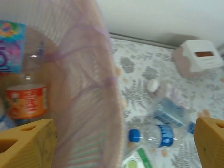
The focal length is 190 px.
Which direction and how far sideways to align the fingertips with the bin at (x=89, y=38)?
a. left: 3.7 cm
b. right: 3.7 cm
a
Is the bin at (x=89, y=38) beyond where the jaws end up after a 20 cm advance along their pointing direction?
a. Yes
b. No
b
Is the orange-label bottle at (x=25, y=101) sitting left or right of the fingertips?
a. left
b. right
a
Question for the scene: gripper goes 20 cm ahead in its facing direction — is the orange-label bottle at (x=25, y=101) still beyond it?
a. Yes
b. No
b
